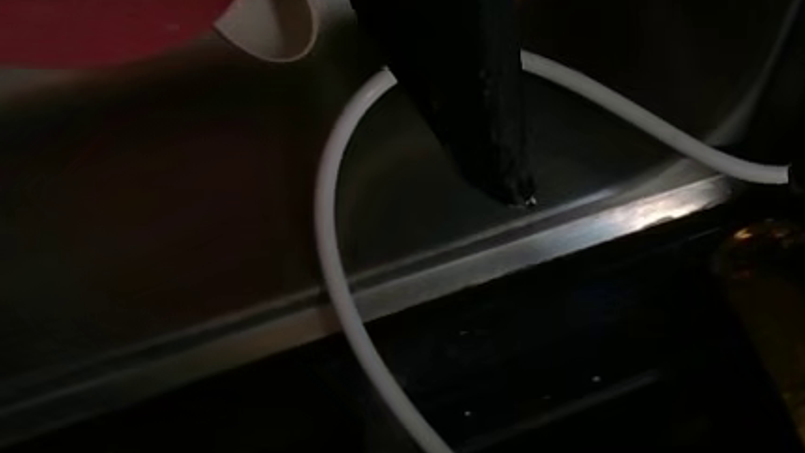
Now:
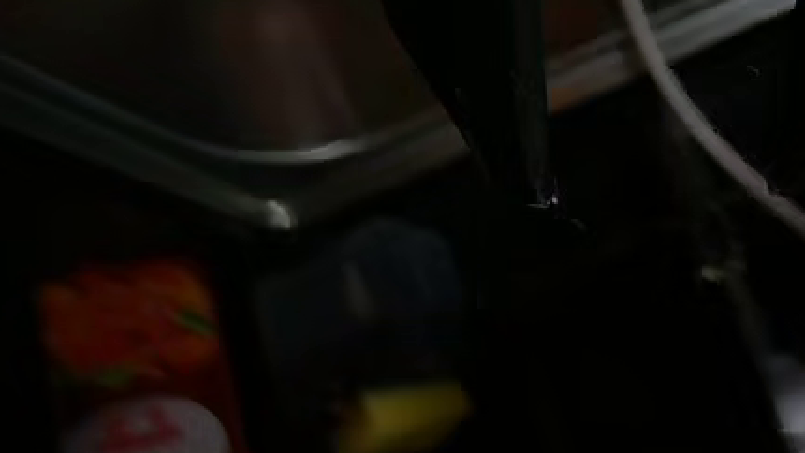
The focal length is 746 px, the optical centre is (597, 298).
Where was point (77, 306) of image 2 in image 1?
out of view
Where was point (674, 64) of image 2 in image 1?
[371, 325]
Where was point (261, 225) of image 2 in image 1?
out of view
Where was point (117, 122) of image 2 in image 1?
out of view
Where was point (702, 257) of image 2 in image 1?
out of view
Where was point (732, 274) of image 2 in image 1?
out of view
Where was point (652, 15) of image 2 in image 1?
[350, 275]
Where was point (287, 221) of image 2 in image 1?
out of view
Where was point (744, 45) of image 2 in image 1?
[452, 308]
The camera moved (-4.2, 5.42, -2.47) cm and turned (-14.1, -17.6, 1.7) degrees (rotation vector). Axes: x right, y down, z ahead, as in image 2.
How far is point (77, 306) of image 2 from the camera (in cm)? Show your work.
In image 1: out of view, so can't triangulate
Depth by eye ≈ 41.8 cm
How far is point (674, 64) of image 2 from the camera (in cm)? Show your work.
In image 1: (371, 325)
Lens distortion: small
Without the rotation = (371, 325) rotated by (14.1, 17.6, -1.7) degrees = (604, 144)
Shift in y = 144 − 64 = 80 px
Pixels from centre = 144 − 298 = -154 px
Depth = (focal length × move down − pixels from centre × move ahead) ÷ shift = (746 × 5.42 − (-154) × (-2.47)) ÷ 80 = (4043.32 − 380.38) ÷ 80 = 3662.94 ÷ 80 = 45.8 cm
